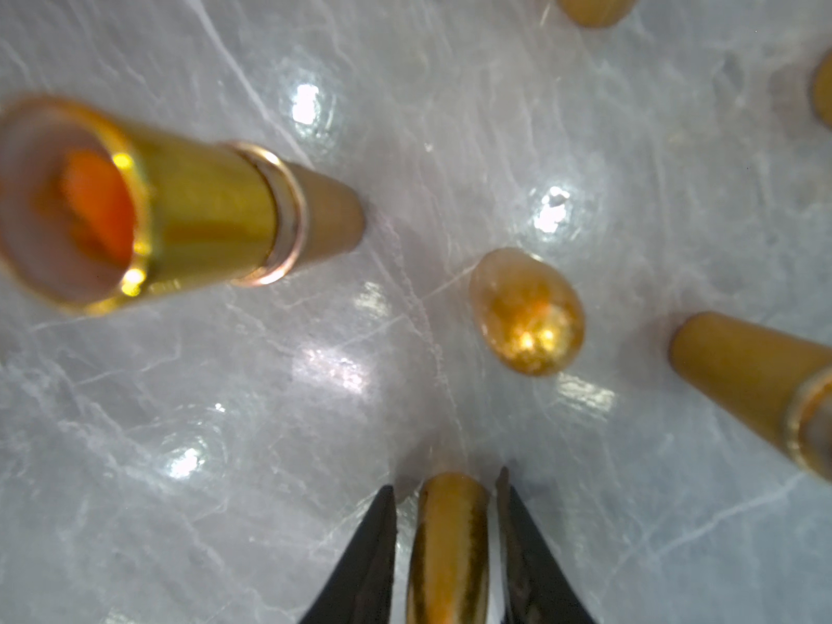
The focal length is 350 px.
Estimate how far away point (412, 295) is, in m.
0.089
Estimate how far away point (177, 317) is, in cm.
9.3
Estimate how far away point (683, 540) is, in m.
0.099
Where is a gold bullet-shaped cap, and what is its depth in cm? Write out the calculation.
Pixel: (449, 564)
Opposite edges: (413, 547), (488, 550)
Apparent size = sqrt((488 - 413)^2 + (550 - 547)^2) = 75 px
Physical size ≈ 1.7 cm
Distance = focal length * physical size / apparent size = 350 * 1.7 / 75 = 7.9 cm
